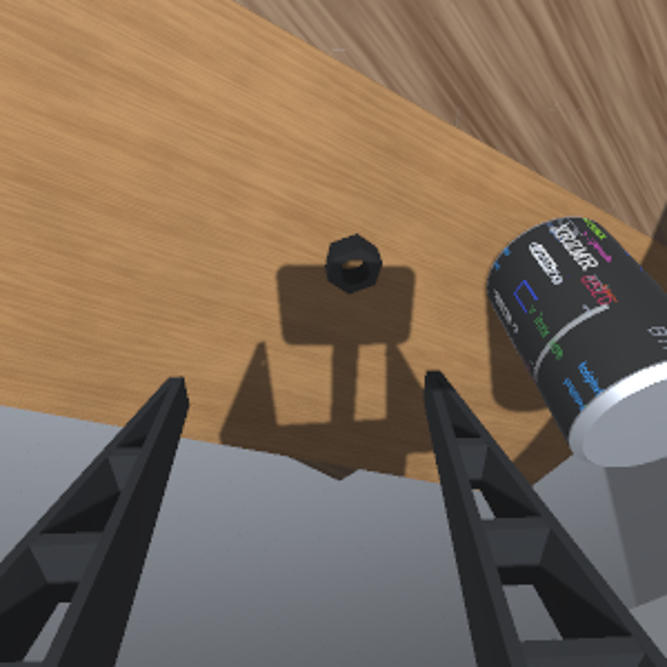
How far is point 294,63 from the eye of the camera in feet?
0.667

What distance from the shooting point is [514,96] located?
0.225 m

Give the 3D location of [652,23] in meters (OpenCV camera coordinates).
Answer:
(0.136, -0.132, 0.209)

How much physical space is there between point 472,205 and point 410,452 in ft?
0.726

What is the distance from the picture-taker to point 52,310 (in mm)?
274

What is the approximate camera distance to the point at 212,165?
9.04 inches

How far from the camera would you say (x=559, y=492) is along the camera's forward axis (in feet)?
7.862

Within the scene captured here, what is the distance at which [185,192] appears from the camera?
0.777ft

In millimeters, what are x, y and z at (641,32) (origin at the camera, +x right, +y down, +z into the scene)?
(133, -129, 211)

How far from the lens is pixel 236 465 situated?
6.201 feet

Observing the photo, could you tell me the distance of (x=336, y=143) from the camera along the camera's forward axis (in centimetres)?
22.9
